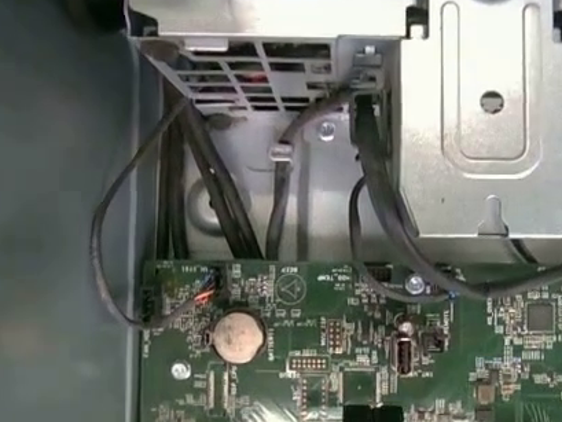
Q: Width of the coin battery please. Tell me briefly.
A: From the image, the width of the coin battery is estimated at 0.020 m.
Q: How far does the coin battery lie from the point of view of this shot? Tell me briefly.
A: The coin battery appears at a camera distance of 0.214 m.
